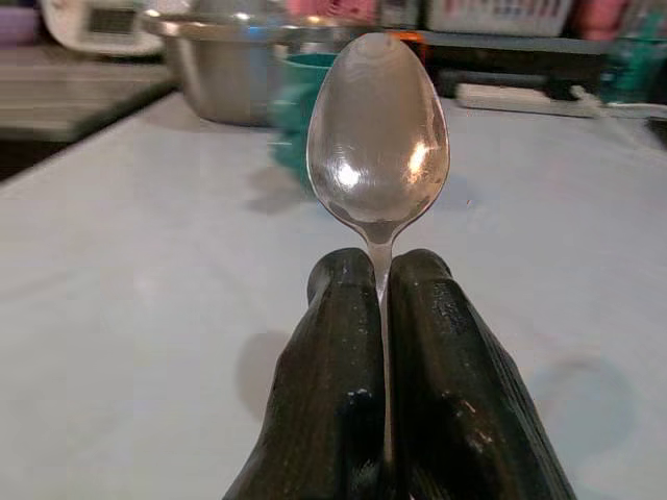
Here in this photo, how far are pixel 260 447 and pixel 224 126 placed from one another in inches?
18.12

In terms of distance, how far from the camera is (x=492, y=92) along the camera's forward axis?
0.595 m

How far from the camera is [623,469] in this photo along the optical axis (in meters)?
0.151

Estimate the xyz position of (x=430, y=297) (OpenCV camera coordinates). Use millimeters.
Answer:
(17, 9, 73)

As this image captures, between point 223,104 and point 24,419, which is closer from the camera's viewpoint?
point 24,419

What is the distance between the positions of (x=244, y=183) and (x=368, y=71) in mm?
234

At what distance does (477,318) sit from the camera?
72 millimetres

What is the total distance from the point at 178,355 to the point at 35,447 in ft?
0.185

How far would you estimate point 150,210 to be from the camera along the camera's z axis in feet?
0.972

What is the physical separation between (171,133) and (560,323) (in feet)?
1.324

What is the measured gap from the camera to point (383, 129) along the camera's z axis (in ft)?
0.388

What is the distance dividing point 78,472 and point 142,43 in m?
0.810

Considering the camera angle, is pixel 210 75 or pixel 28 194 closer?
pixel 28 194

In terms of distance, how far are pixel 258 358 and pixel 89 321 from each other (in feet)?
0.281

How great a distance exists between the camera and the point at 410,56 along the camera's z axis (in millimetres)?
125

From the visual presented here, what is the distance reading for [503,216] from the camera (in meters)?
0.312

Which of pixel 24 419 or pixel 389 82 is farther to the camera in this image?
pixel 24 419

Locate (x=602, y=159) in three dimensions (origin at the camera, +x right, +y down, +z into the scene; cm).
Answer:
(27.6, -8.7, 43.3)

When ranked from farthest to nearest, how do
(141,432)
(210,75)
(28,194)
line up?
(210,75)
(28,194)
(141,432)

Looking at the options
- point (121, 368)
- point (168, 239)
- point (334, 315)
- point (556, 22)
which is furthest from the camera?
point (556, 22)

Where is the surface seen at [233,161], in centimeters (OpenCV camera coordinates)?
(-9.1, -7.4, 38.1)

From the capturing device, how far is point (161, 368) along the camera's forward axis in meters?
0.178

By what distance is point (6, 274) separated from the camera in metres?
0.228
